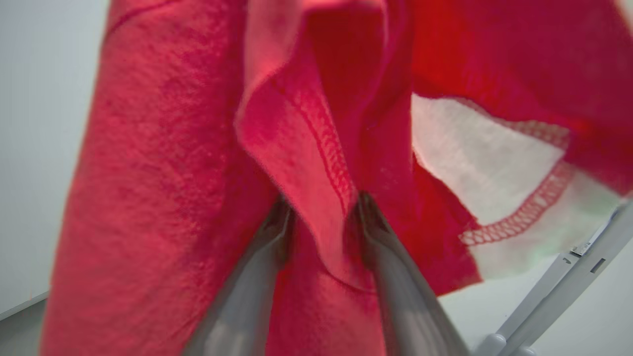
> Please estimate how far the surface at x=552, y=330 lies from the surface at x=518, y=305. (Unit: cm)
It's about 8.2 centimeters.
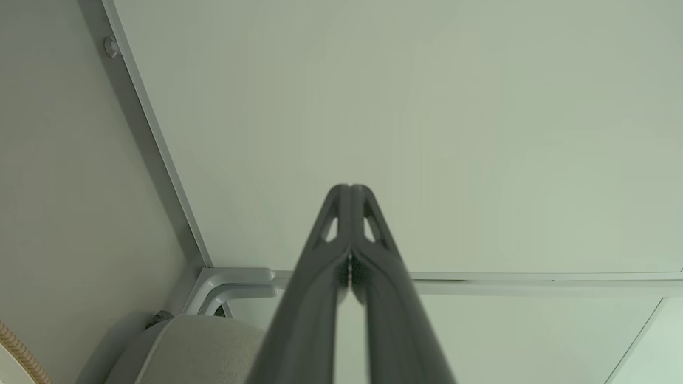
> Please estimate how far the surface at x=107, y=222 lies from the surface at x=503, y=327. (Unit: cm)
It's about 82.2 centimeters.
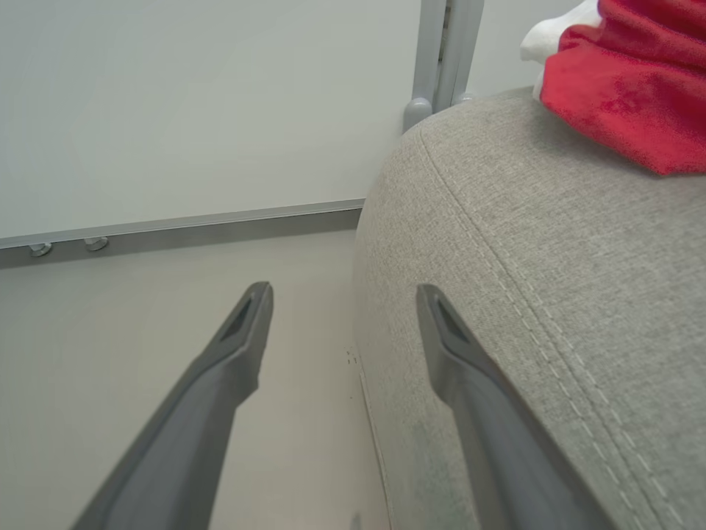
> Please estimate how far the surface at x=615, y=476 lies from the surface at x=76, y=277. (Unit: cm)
It's about 70.0 centimeters.
